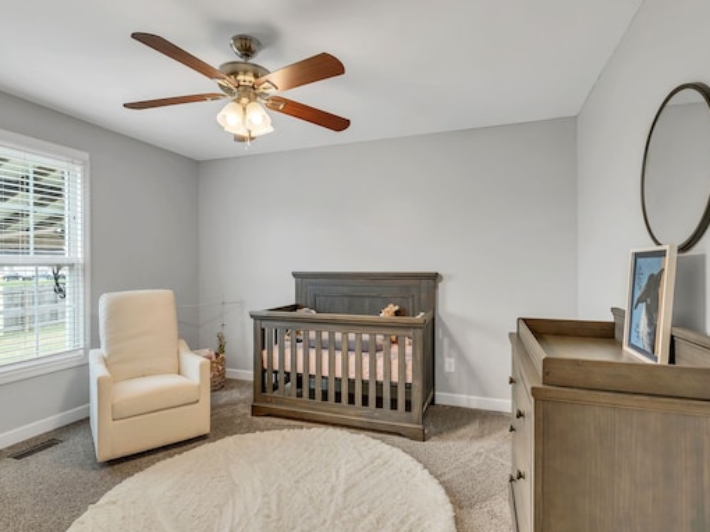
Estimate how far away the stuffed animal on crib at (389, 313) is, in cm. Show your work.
Opposite edges: (394, 303), (391, 343)
Real size ≈ 34.1 cm
Size in pixels = √((394 − 391)² + (343 − 303)²) = 40 px
Focal length ≈ 390 px
Depth = focal length × real size / size in pixels = 390 × 34.1 / 40 = 332.5 cm
